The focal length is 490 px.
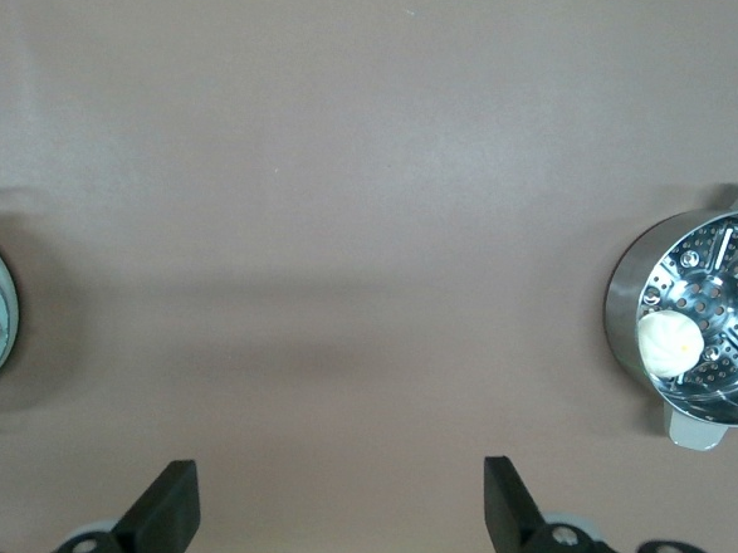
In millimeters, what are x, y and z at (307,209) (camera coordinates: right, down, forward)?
(-73, -80, 584)

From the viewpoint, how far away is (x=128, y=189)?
593 mm

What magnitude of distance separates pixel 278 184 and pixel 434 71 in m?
0.222

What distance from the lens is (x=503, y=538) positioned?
0.127m

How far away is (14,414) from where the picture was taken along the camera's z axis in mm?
642

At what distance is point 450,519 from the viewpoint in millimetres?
627

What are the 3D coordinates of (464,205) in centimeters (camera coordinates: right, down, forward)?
(11.2, -8.3, 57.3)

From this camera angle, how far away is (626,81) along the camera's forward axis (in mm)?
545

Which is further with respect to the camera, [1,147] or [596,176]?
[1,147]

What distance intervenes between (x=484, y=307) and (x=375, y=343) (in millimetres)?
141

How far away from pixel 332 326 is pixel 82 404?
1.147 ft

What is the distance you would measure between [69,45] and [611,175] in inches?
25.58

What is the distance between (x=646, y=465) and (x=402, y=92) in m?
0.552

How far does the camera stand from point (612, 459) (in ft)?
1.985

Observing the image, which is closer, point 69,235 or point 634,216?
point 634,216

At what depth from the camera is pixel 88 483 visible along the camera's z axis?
2.130ft

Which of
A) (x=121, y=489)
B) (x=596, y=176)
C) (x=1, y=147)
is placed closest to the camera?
(x=596, y=176)

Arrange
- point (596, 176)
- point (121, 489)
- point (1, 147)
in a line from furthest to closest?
1. point (121, 489)
2. point (1, 147)
3. point (596, 176)

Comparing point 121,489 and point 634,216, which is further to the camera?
point 121,489

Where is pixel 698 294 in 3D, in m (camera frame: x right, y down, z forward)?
(0.397, 0.022, 0.576)

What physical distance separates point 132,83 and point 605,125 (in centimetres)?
55.1

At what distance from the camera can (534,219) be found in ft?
1.873

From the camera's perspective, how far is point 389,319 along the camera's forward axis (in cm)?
59.6
